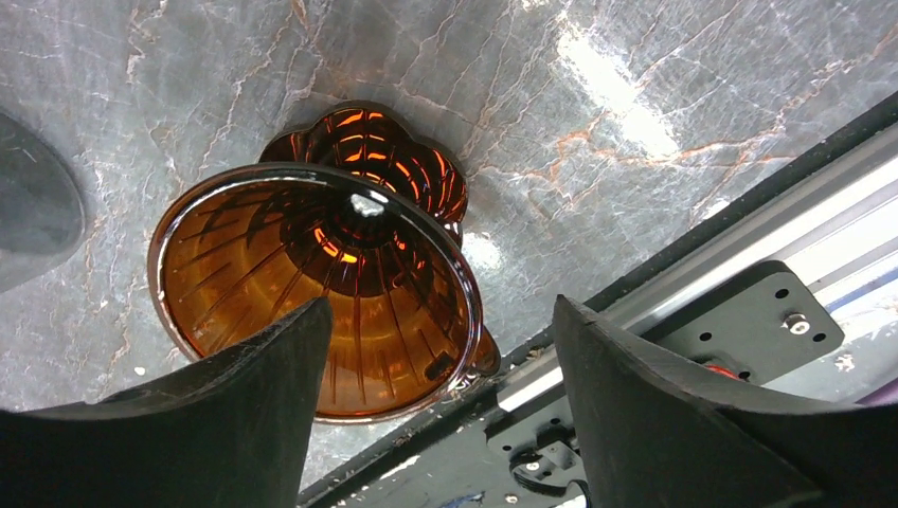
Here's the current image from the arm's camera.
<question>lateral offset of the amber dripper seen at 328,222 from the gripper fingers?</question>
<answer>Maybe 5.2 cm to the left.</answer>
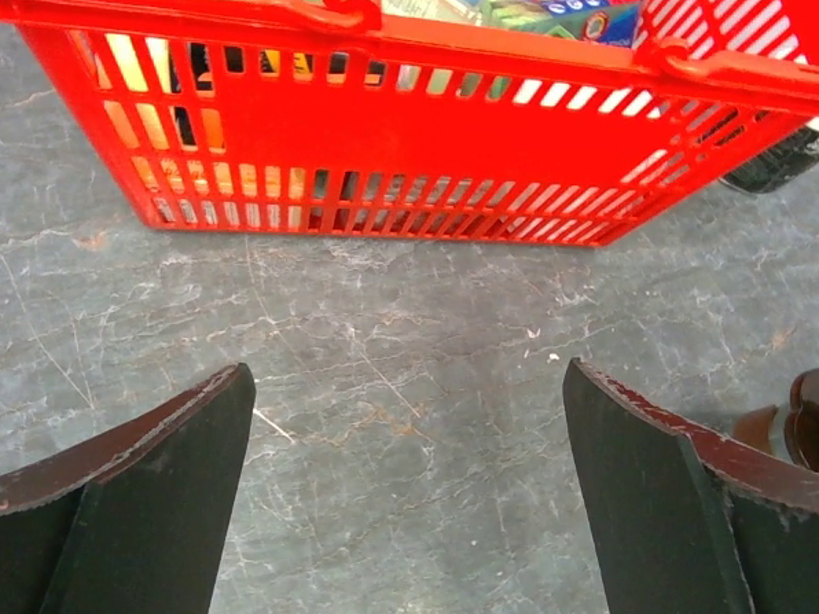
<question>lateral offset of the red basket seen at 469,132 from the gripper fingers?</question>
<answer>Maybe 3.2 cm to the right.</answer>
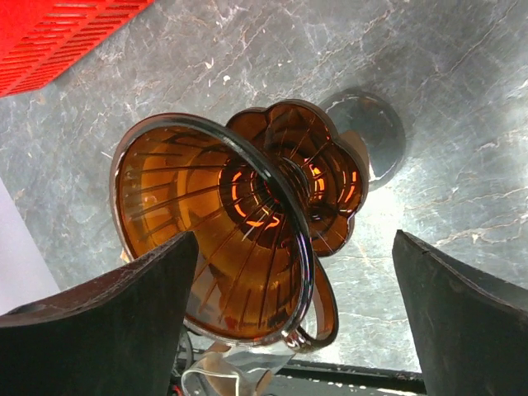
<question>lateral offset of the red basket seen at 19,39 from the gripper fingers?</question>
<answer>Maybe 24.3 cm to the left.</answer>
